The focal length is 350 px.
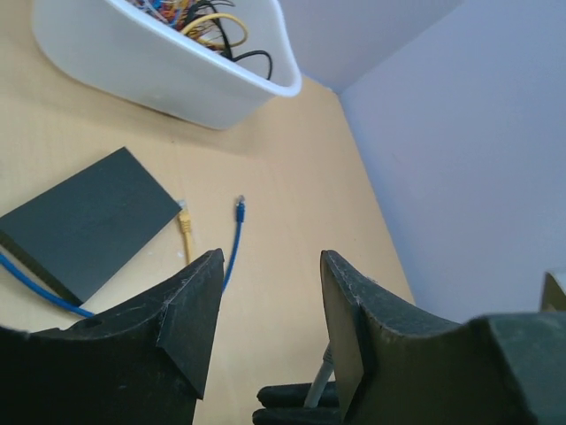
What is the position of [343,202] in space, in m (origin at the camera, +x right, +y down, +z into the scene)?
(0.130, -0.034, 0.775)

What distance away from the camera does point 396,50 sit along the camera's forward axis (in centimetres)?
91.1

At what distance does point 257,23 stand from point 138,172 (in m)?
0.359

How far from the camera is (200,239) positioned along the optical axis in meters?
0.453

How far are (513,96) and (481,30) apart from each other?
0.585 ft

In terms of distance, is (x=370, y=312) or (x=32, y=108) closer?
(x=370, y=312)

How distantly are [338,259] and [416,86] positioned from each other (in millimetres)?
893

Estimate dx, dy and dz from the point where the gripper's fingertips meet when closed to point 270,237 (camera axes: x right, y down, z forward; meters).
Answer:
(-0.018, 0.016, 0.404)

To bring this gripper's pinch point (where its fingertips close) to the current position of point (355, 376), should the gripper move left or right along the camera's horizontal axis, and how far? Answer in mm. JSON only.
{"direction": "right", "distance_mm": 21}

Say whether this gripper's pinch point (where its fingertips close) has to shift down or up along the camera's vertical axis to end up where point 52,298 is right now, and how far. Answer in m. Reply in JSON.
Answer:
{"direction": "down", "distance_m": 0.055}

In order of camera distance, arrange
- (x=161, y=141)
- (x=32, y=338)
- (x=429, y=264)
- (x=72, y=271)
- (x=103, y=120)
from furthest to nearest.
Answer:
1. (x=429, y=264)
2. (x=161, y=141)
3. (x=103, y=120)
4. (x=72, y=271)
5. (x=32, y=338)

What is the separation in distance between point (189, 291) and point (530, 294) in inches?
32.88

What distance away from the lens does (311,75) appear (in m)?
0.913

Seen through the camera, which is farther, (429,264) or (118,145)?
(429,264)

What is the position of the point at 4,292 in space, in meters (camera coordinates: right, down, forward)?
(-0.235, 0.063, 0.287)

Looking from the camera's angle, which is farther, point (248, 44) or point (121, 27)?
point (248, 44)

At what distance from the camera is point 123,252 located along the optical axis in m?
0.348

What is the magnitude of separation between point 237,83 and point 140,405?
421 mm

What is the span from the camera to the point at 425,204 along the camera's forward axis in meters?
0.863

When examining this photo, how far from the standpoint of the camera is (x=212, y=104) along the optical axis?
479 millimetres

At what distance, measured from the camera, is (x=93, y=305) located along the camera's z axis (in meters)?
0.331

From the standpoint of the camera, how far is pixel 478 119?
788 millimetres

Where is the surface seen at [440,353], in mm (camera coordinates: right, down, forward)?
(19, 17, 42)

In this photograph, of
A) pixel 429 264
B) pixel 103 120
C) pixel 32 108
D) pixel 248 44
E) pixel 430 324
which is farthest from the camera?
pixel 429 264

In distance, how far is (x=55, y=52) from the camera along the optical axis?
37.7cm

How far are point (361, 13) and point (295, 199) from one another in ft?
1.490

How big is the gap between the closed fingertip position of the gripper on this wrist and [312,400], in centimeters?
8.7
